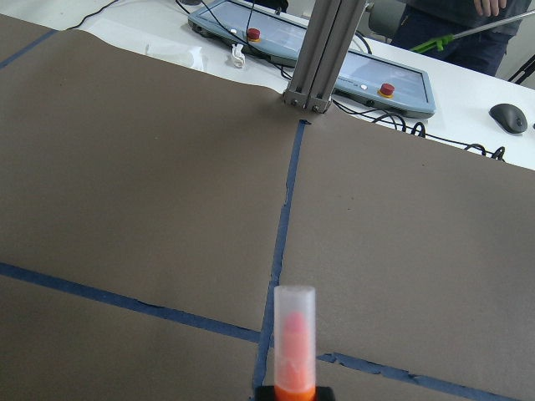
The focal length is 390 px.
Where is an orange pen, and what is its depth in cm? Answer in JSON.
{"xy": [294, 329], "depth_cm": 15.4}
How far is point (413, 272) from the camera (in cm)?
41.2
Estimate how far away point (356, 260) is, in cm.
40.6
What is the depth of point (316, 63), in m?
0.535
